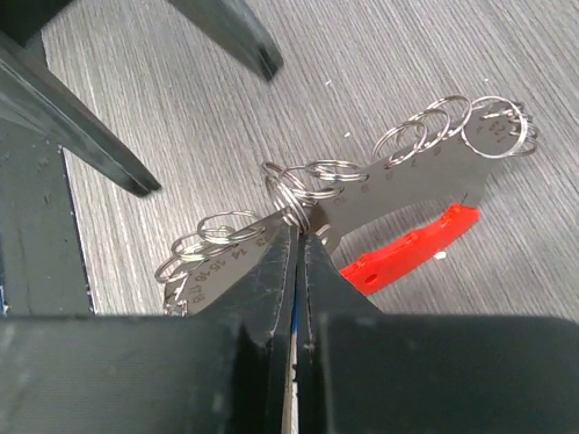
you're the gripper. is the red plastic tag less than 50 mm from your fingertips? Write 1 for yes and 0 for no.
0

